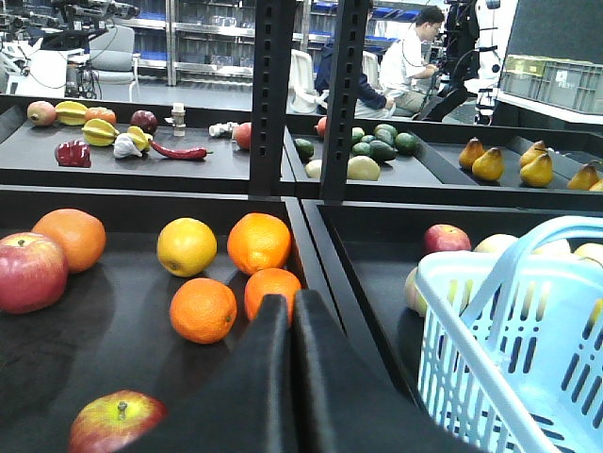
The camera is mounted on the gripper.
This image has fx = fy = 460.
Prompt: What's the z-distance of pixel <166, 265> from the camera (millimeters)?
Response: Estimated at 661 mm.

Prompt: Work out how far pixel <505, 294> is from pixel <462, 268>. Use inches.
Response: About 6 in apart.

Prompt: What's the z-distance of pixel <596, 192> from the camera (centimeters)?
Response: 100 cm or so.

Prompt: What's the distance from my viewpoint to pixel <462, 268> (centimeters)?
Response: I'd estimate 47 cm.

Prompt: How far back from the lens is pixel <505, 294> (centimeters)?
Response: Roughly 32 cm.

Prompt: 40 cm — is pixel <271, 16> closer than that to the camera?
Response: No

